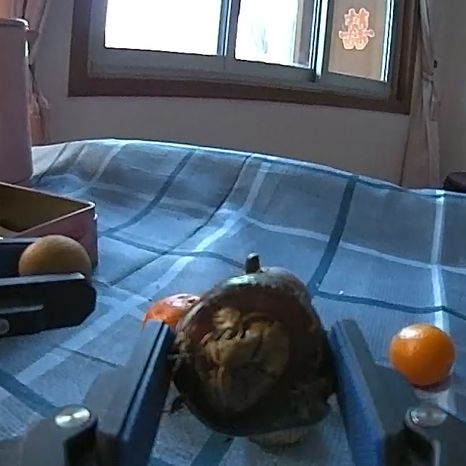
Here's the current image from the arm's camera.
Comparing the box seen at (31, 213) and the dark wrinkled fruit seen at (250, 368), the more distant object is the box.
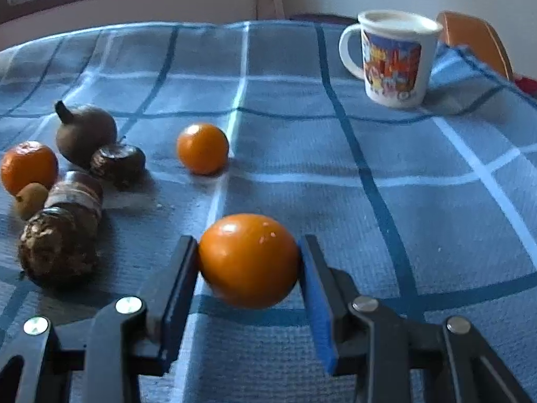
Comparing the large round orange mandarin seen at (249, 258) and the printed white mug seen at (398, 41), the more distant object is the printed white mug.
